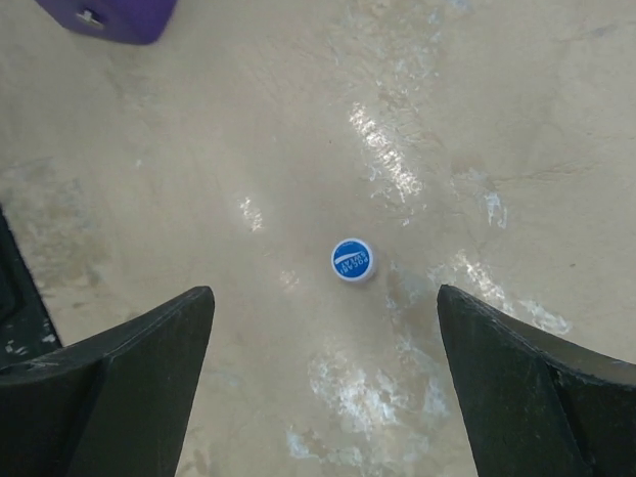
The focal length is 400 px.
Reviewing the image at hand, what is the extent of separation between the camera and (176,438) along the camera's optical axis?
0.115m

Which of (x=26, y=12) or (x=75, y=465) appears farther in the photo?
(x=26, y=12)

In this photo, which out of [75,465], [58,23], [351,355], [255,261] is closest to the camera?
[75,465]

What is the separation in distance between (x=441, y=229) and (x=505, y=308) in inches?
2.55

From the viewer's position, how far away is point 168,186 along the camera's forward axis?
1.094 feet

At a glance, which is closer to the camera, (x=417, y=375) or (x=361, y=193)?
(x=417, y=375)

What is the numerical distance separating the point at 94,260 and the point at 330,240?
208mm

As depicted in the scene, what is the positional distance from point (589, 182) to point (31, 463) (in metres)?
0.293

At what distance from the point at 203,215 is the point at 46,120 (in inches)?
7.76

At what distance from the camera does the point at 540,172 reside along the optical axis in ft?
0.842

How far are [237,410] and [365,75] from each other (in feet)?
0.867

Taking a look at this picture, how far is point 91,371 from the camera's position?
0.075 metres

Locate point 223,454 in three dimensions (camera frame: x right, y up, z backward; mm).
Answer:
(-70, -159, -292)

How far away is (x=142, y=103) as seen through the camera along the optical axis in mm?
351

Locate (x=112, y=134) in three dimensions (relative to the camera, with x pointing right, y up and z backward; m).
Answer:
(-0.180, 0.091, -0.356)

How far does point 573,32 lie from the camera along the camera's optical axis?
26.2 cm

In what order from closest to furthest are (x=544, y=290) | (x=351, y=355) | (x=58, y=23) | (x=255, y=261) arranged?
(x=544, y=290)
(x=351, y=355)
(x=255, y=261)
(x=58, y=23)

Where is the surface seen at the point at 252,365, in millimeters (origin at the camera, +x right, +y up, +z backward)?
(-48, -94, -294)

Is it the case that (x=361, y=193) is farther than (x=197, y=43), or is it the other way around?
(x=197, y=43)

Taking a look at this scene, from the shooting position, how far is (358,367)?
273 mm

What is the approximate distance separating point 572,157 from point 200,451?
0.331 m

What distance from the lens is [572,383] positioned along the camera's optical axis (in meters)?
0.066

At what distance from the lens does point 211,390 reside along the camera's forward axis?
0.987ft
